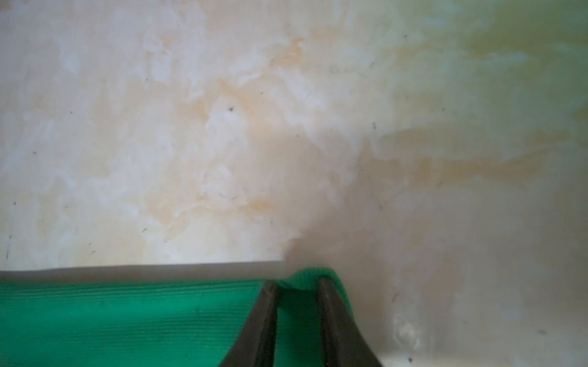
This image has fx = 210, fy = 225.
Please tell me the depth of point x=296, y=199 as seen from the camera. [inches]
About 4.0 in
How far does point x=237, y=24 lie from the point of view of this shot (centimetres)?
About 10.7 cm
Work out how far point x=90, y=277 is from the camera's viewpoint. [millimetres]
About 123 mm
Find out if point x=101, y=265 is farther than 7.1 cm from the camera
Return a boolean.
True
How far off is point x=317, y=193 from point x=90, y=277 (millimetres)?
About 144 mm
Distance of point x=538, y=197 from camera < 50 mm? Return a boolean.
False
